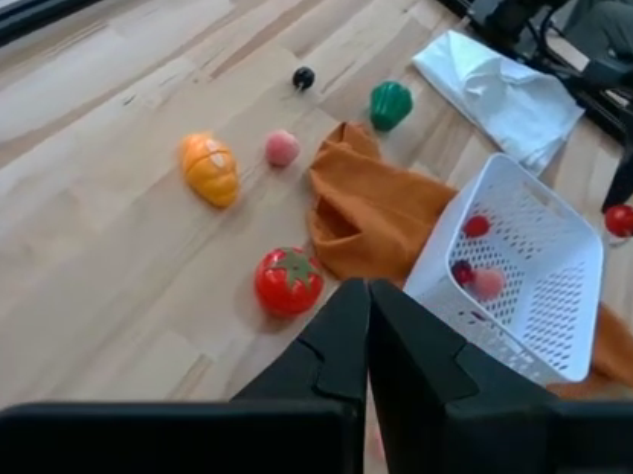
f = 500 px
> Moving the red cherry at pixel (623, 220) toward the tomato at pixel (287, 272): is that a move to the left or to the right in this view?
Left.
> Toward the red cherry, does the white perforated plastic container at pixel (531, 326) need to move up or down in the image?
Up.
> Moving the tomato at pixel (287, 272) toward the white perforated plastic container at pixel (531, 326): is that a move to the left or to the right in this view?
Right.
